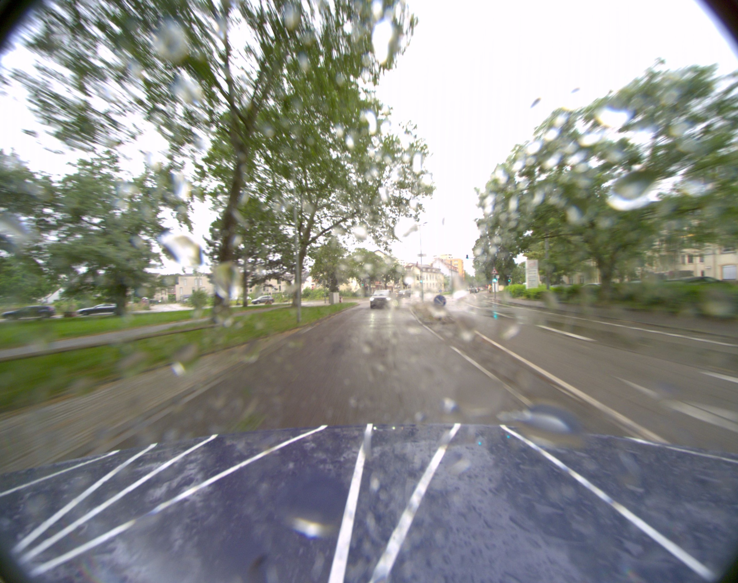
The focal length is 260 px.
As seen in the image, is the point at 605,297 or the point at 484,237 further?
the point at 484,237

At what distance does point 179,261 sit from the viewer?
32.8 m

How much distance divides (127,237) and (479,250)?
237 feet

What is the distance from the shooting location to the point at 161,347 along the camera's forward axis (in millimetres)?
7721

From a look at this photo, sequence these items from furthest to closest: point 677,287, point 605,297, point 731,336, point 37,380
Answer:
point 605,297 > point 677,287 > point 731,336 > point 37,380

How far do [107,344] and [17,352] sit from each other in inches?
76.6

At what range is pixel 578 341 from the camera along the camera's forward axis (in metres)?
8.18

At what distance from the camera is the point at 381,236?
21367mm

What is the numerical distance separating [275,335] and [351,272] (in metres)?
50.9

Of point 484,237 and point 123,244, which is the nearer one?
point 123,244

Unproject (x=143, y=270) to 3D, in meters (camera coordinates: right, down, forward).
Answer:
(-21.72, -2.27, 24.76)

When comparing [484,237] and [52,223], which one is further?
[484,237]

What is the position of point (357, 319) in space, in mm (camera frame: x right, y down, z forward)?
(-766, 1432, 15008)

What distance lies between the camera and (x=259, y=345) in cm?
828

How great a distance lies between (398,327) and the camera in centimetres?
1194

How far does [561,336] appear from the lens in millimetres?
8959

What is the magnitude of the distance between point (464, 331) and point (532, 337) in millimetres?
2342

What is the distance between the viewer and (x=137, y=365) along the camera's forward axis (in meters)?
5.77

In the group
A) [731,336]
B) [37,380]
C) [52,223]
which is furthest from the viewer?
[52,223]

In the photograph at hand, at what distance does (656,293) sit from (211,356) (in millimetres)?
19472

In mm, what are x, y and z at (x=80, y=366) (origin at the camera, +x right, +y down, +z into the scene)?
(-6317, 1575, 5647)

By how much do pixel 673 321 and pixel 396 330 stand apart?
39.6 ft

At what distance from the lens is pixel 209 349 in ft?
23.9
